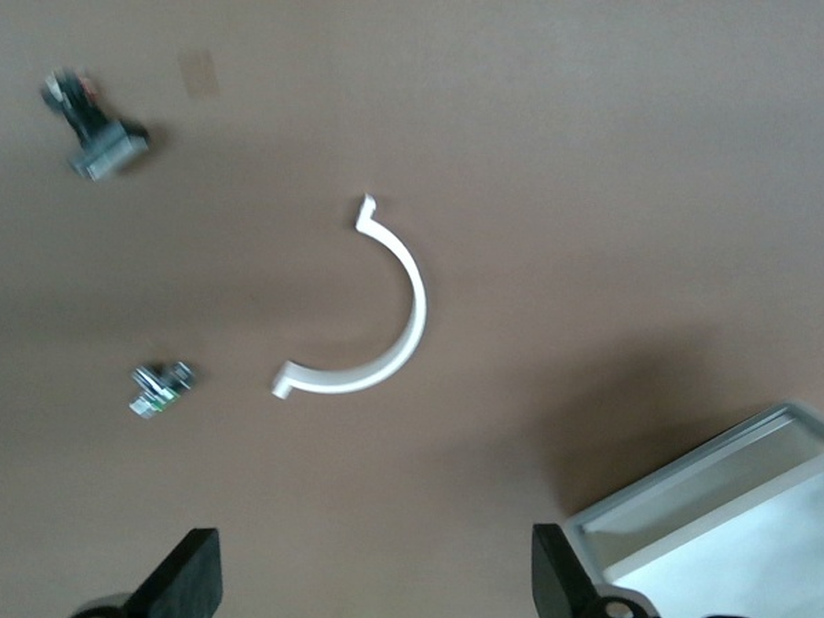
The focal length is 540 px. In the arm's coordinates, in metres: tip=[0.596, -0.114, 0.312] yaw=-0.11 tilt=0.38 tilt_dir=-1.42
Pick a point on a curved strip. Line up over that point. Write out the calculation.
Curved strip: at (418, 320)
Where the gripper would land: (359, 247)
Error right in the image: about 0.048 m
Error up in the image: about -0.064 m
Image right, in the arm's axes = (cos(yaw), sin(yaw)) = (cos(-0.11), sin(-0.11)) = (0.994, -0.110)
Image up, in the arm's axes = (-sin(yaw), cos(yaw)) = (0.110, 0.994)
Move = error right * image right + error up * image up = 0.048 * (0.994, -0.110) + (-0.064) * (0.110, 0.994) = (0.041, -0.069) m
Goal = tip + move = (0.596, -0.114) + (0.041, -0.069) = (0.637, -0.183) m
Length of the move = sqrt(0.041^2 + (-0.069)^2) = 0.080 m
Lined up to begin with (within 0.02 m)? 0.080 >= 0.02, so no
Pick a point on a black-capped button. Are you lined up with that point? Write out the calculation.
Black-capped button: at (99, 131)
Where the gripper would land: (359, 247)
Error right in the image: about -0.177 m
Error up in the image: about 0.100 m
Image right, in the arm's axes = (cos(yaw), sin(yaw)) = (cos(-0.11), sin(-0.11)) = (0.994, -0.110)
Image up, in the arm's axes = (-sin(yaw), cos(yaw)) = (0.110, 0.994)
Move = error right * image right + error up * image up = -0.177 * (0.994, -0.110) + 0.100 * (0.110, 0.994) = (-0.165, 0.119) m
Goal = tip + move = (0.596, -0.114) + (-0.165, 0.119) = (0.431, 0.005) m
Length of the move = sqrt((-0.165)^2 + 0.119^2) = 0.203 m
Lined up (within 0.02 m)? 0.203 >= 0.02, so no
